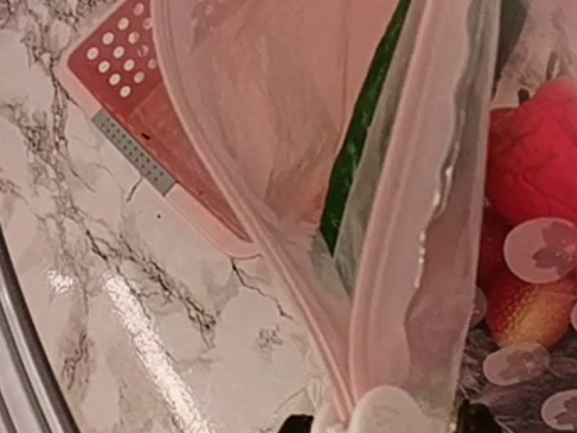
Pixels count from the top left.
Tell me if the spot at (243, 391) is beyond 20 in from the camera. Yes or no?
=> No.
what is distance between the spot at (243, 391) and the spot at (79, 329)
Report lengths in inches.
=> They're about 5.0 in apart.
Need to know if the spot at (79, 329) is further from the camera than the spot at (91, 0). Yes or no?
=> No.
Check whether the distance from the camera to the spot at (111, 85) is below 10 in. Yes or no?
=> No.
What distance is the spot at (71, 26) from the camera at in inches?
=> It's 19.7 in away.
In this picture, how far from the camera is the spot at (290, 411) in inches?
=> 12.9 in, roughly.
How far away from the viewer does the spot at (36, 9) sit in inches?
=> Its depth is about 20.8 in.
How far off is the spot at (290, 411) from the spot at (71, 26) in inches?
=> 15.4 in or so.
